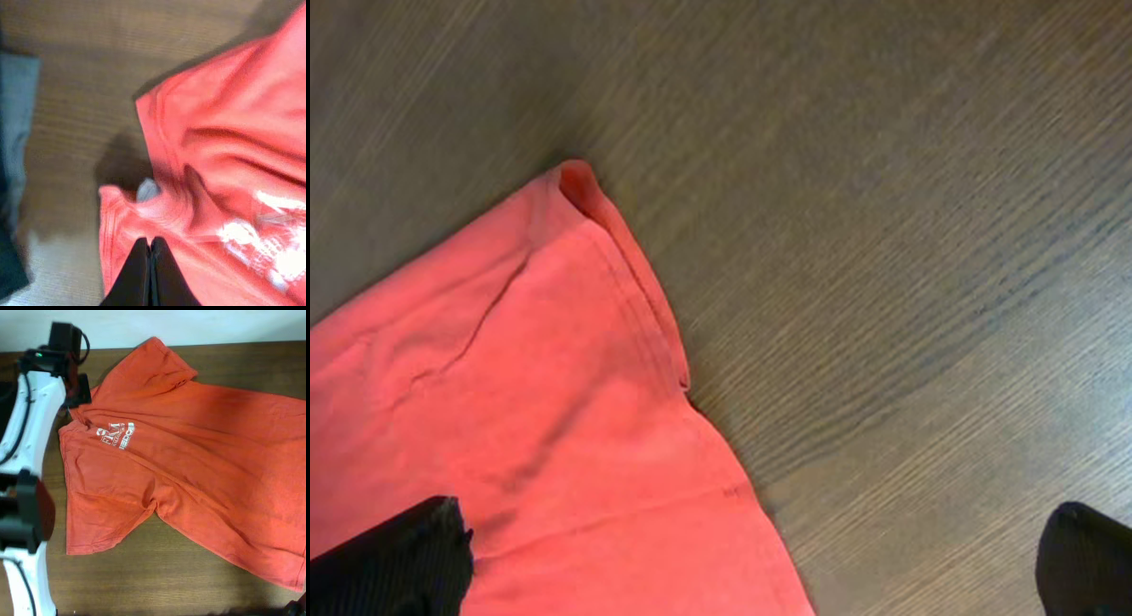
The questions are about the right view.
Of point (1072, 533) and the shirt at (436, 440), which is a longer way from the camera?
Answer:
the shirt at (436, 440)
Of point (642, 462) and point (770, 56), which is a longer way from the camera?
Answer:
point (642, 462)
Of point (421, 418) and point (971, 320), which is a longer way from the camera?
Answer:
point (421, 418)
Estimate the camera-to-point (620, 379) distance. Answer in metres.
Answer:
0.312 m
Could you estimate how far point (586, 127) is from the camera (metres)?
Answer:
0.293 m
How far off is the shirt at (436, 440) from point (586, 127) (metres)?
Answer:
0.191 m
